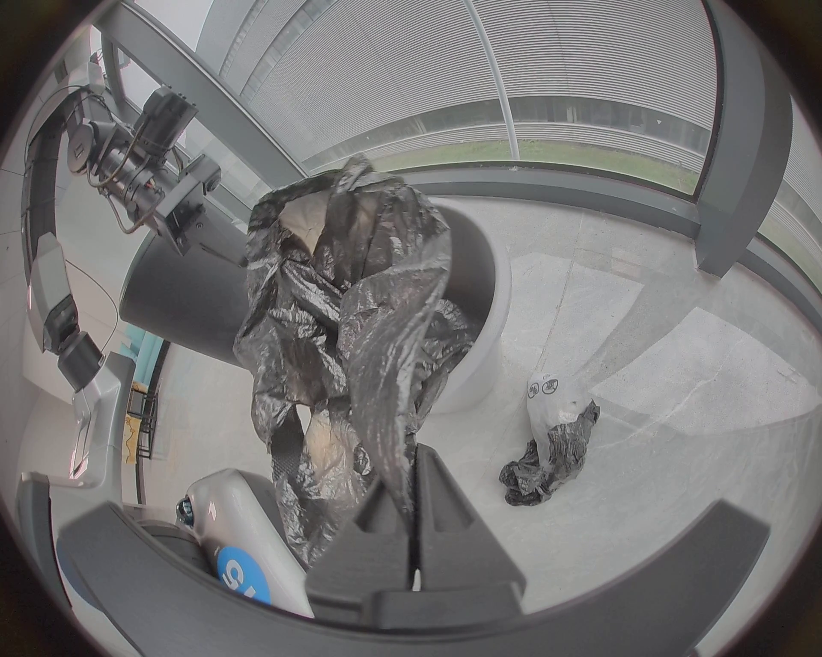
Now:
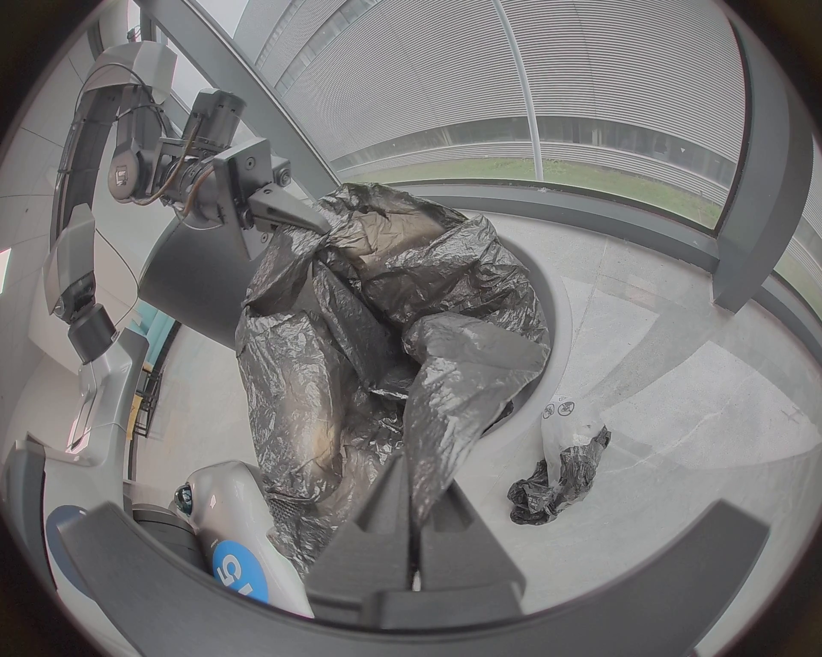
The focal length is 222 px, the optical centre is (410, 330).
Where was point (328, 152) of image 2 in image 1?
[299, 153]
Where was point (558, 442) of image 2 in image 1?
[544, 421]
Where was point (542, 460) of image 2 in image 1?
[532, 439]
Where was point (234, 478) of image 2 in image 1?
[230, 486]
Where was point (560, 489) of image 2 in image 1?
[551, 468]
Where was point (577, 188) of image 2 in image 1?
[549, 164]
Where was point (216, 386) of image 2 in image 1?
[210, 398]
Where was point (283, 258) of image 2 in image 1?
moved
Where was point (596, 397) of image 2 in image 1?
[582, 372]
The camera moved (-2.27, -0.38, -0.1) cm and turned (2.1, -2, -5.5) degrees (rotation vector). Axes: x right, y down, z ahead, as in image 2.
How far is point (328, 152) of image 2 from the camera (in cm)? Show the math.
Same point in image 1: (299, 153)
Lens distortion: too large to triangulate
Estimated depth ≈ 81.1 cm
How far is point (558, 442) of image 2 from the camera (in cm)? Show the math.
Same point in image 1: (544, 421)
Lens distortion: too large to triangulate
Estimated depth ≈ 22.6 cm
